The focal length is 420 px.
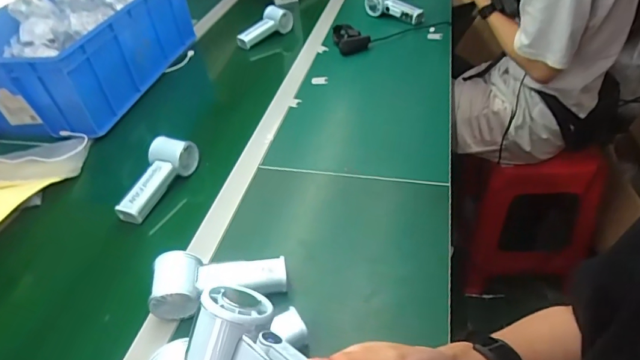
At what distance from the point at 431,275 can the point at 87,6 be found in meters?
1.000

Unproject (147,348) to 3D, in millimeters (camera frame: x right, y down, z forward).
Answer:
(-190, 185, 461)

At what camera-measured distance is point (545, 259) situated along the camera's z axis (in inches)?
48.60

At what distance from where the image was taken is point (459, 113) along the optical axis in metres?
1.056

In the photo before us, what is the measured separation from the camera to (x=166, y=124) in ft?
3.519

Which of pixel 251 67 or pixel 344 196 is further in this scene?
pixel 251 67

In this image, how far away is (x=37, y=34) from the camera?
3.196 ft

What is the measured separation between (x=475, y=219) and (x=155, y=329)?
1.015 meters

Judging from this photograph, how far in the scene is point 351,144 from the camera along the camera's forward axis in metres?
1.068

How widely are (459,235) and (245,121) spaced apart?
0.737 metres

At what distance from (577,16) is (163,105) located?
3.023ft

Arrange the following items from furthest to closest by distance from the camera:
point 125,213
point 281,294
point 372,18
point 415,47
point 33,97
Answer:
point 372,18, point 415,47, point 33,97, point 125,213, point 281,294

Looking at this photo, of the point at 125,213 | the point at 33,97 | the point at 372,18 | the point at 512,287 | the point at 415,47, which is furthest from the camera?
the point at 512,287

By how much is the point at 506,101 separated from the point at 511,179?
20.3 cm

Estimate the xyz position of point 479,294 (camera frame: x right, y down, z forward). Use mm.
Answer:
(497, 358, 1312)

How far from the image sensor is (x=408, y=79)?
101.6cm

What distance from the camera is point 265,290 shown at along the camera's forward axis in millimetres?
488

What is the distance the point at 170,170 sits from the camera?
2.147 feet

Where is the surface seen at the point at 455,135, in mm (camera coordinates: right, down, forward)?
(347, -115, 1075)

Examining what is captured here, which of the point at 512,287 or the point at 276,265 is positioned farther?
the point at 512,287

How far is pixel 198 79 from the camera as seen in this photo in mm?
1153

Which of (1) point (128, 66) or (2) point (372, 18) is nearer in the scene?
(1) point (128, 66)

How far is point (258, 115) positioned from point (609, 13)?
0.898 meters
